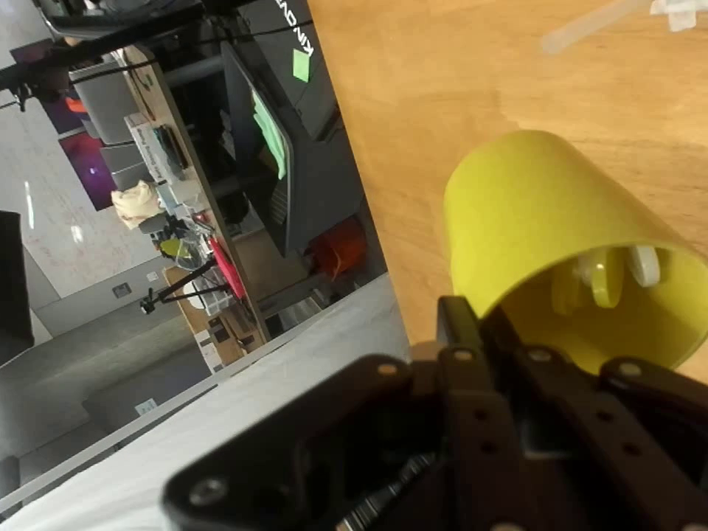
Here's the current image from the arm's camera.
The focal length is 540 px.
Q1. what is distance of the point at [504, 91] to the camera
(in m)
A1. roughly 0.37 metres

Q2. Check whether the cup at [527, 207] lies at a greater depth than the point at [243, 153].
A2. no

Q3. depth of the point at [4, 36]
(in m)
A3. roughly 4.86 metres

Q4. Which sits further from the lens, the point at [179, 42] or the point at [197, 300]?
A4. the point at [197, 300]

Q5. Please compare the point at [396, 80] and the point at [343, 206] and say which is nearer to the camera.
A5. the point at [396, 80]

